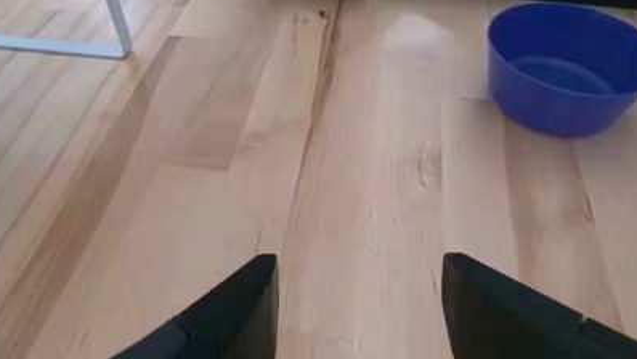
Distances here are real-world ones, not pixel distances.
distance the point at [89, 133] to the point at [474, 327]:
33.6 cm
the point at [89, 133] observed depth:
36.2 cm
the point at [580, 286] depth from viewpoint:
28.4 cm
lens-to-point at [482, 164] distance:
34.8 cm
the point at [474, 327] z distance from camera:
8.9 cm
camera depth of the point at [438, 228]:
31.0 cm
